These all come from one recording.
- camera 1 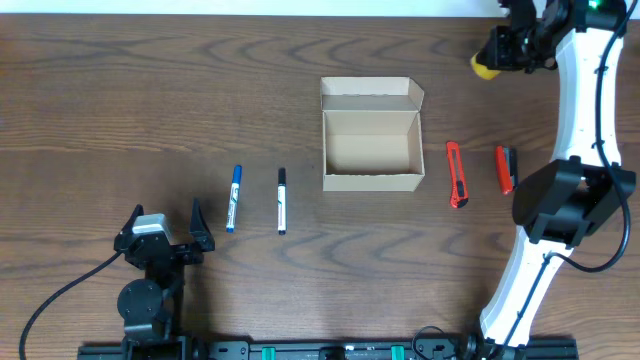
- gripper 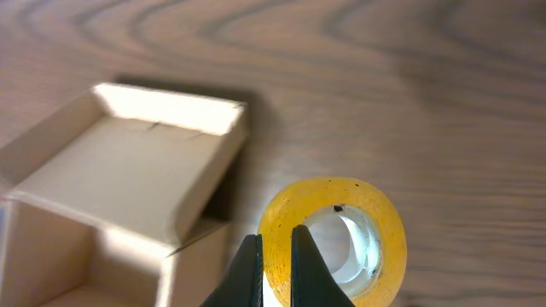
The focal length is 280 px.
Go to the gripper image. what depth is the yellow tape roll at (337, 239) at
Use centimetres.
About 26.5 centimetres.
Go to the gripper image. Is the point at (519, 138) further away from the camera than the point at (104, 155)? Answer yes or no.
No.
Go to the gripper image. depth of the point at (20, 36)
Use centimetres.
About 40.0 centimetres.
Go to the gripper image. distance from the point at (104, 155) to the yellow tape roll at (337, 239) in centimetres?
About 25.5 centimetres.
